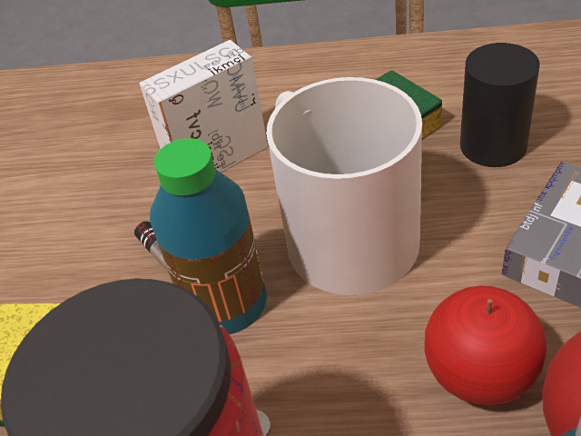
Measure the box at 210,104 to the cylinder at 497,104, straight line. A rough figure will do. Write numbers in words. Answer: Nineteen centimetres
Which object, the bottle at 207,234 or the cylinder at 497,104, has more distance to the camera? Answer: The cylinder
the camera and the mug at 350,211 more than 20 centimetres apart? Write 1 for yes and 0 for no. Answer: 1
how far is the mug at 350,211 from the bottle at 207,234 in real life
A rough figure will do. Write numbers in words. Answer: Eight centimetres
